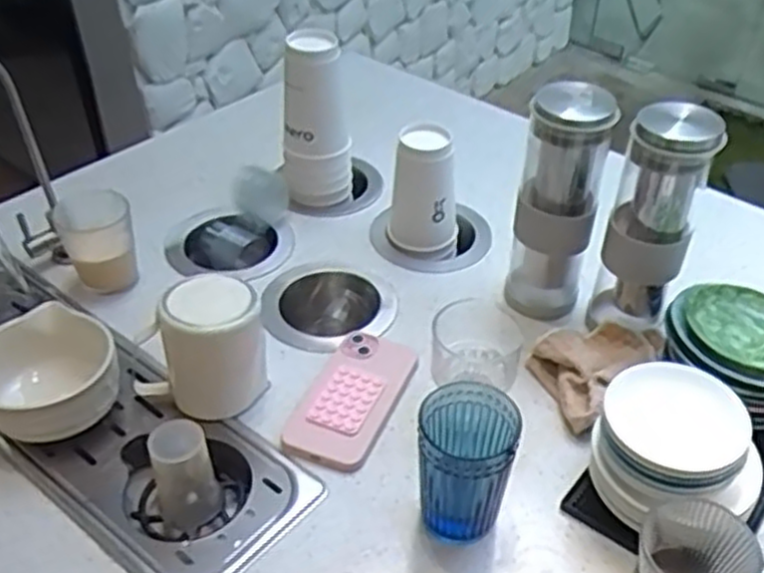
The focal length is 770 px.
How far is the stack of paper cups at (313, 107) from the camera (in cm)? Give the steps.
Edges: (310, 29), (319, 209)
Actual size ≈ 22.8 cm
Size in the image = √((319 − 310)² + (209 − 29)²) = 180 px
Distance = focal length × actual size ÷ size in the image = 770 × 22.8 ÷ 180 = 97.5 cm
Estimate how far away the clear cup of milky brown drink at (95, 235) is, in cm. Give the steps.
Edges: (97, 188), (98, 293)
Actual size ≈ 11.6 cm
Size in the image = √((98 − 97)² + (293 − 188)²) = 105 px
Distance = focal length × actual size ÷ size in the image = 770 × 11.6 ÷ 105 = 85.1 cm
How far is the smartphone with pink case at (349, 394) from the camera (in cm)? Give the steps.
Edges: (383, 338), (315, 461)
Actual size ≈ 13.9 cm
Size in the image = √((383 − 315)² + (461 − 338)²) = 141 px
Distance = focal length × actual size ÷ size in the image = 770 × 13.9 ÷ 141 = 75.9 cm
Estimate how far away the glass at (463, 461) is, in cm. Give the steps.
Edges: (469, 381), (469, 542)
Actual size ≈ 13.4 cm
Size in the image = 542 − 381 = 161 px
Distance = focal length × actual size ÷ size in the image = 770 × 13.4 ÷ 161 = 64.1 cm
